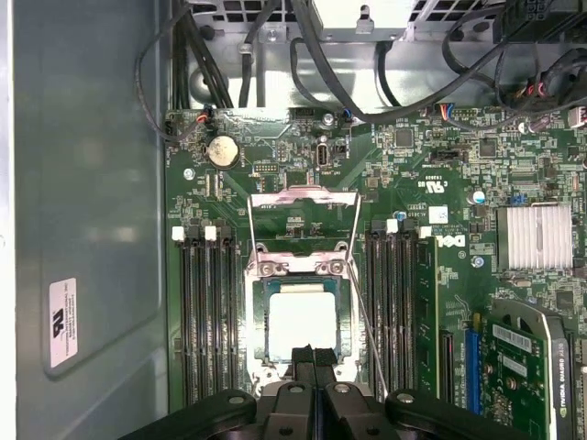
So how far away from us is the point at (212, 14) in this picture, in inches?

9.6in

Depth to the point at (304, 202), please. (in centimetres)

24.9cm

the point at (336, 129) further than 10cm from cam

yep

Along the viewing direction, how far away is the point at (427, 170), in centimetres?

25.0cm

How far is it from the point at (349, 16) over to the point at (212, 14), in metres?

0.120m

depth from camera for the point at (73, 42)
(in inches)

5.5in

